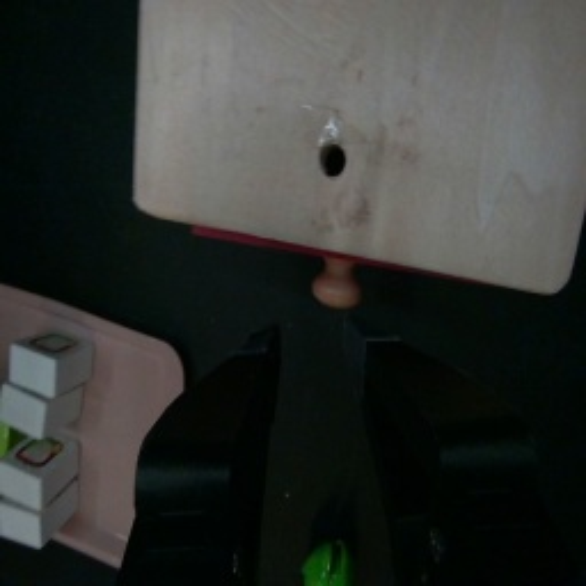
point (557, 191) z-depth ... 10.5 centimeters
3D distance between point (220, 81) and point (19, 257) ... 24.0 centimeters
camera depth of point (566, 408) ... 21.4 centimeters
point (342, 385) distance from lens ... 23.8 centimeters
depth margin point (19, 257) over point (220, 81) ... 14.9 centimeters
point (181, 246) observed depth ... 24.7 centimeters
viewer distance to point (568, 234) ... 10.5 centimeters
